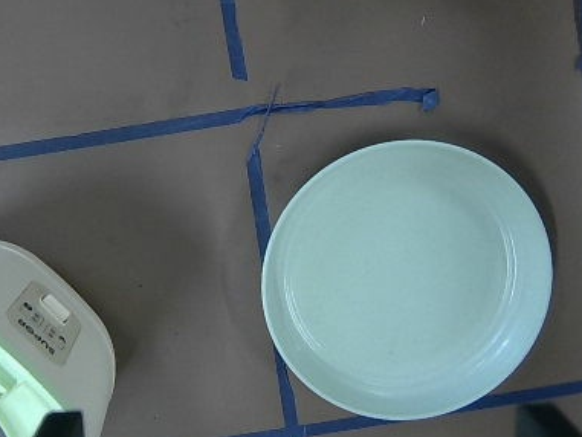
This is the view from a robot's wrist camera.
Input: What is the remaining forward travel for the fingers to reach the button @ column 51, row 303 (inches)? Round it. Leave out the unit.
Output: 11
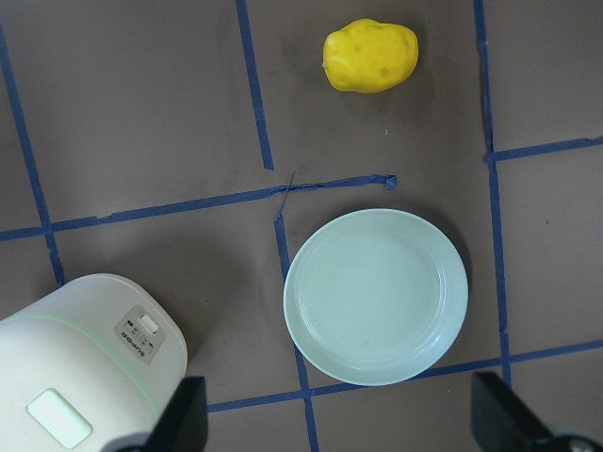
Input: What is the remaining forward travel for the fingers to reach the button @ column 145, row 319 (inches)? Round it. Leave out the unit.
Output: 10
